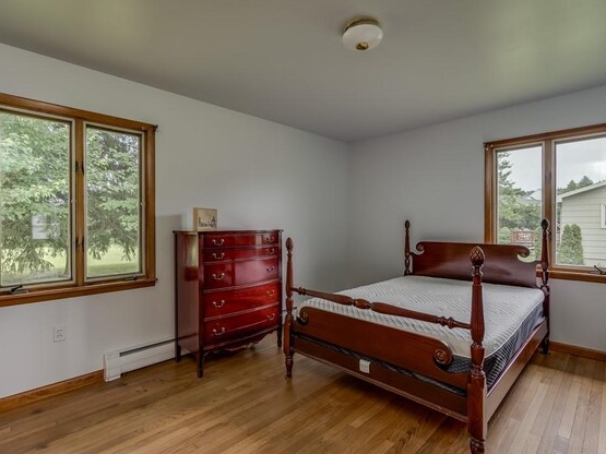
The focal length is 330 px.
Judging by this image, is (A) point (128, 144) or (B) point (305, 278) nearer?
(A) point (128, 144)

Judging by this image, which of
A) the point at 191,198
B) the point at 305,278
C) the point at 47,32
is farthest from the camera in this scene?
the point at 305,278

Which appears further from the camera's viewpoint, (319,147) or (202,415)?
(319,147)

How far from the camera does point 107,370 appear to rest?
2627 millimetres

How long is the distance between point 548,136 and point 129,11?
147 inches

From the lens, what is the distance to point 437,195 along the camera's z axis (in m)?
4.04

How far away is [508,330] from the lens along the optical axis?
80.3 inches

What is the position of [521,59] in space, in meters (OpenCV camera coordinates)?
(1.65, -1.26, 2.47)

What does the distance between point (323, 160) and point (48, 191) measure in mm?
3192

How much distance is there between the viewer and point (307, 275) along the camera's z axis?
438cm

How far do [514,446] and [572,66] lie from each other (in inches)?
109

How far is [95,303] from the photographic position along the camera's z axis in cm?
261

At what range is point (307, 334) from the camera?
104 inches

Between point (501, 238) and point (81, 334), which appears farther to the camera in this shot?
point (501, 238)

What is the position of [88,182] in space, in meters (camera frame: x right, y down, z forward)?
(-1.72, -0.36, 2.61)

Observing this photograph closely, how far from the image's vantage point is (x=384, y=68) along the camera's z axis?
2.58 m

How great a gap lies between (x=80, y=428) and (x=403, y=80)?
3469 millimetres

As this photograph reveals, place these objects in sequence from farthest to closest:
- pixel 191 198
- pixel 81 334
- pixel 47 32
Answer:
1. pixel 191 198
2. pixel 81 334
3. pixel 47 32

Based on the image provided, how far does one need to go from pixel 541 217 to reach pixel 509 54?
1786 mm

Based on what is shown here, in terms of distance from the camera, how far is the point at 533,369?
288 cm

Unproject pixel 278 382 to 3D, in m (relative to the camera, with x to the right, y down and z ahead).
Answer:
(-0.19, 1.25, 2.63)

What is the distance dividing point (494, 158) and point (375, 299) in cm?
226

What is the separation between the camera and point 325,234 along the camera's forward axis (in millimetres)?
4659
